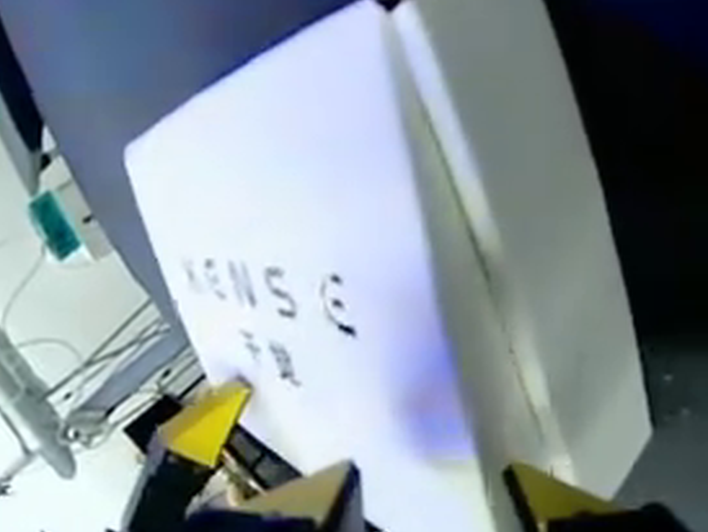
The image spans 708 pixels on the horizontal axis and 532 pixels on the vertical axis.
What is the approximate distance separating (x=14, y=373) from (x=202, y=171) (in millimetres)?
1624

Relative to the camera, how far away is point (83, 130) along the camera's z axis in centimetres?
47.3

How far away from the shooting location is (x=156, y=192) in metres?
0.219

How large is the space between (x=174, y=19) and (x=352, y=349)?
17.6 centimetres

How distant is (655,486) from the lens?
0.163 m

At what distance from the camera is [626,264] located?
0.121 m

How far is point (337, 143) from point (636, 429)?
0.374ft

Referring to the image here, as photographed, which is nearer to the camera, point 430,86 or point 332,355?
point 430,86

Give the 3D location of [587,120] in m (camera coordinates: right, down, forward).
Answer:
(0.050, -0.032, 0.106)

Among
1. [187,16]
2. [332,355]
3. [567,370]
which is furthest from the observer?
[187,16]

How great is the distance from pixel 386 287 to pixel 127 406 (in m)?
1.932

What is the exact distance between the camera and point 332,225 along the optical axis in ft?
0.373

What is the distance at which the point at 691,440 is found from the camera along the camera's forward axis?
136 millimetres

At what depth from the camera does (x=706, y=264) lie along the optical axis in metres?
0.103

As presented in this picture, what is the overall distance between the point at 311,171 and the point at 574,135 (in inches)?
2.18

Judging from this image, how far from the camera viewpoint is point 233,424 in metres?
0.207

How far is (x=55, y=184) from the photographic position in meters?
2.504

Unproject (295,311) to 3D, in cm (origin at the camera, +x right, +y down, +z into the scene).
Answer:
(-1.6, 1.2, 14.5)

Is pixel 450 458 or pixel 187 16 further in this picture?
pixel 187 16

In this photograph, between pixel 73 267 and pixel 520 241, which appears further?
pixel 73 267

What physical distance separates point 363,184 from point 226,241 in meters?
0.080

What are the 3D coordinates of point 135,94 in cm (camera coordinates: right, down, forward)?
(-13.8, -10.5, 30.6)

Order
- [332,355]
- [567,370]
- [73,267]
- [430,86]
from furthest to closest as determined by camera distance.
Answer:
[73,267], [332,355], [567,370], [430,86]
